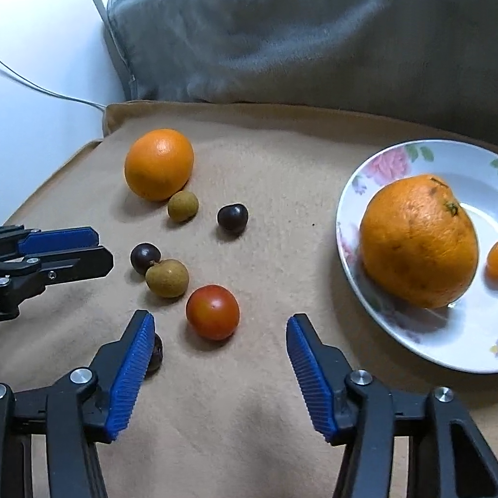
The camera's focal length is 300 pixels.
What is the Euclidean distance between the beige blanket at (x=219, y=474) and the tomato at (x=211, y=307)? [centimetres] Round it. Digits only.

9

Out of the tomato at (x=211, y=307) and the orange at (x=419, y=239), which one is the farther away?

tomato

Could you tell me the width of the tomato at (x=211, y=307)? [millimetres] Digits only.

31

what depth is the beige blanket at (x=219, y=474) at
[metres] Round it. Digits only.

0.12

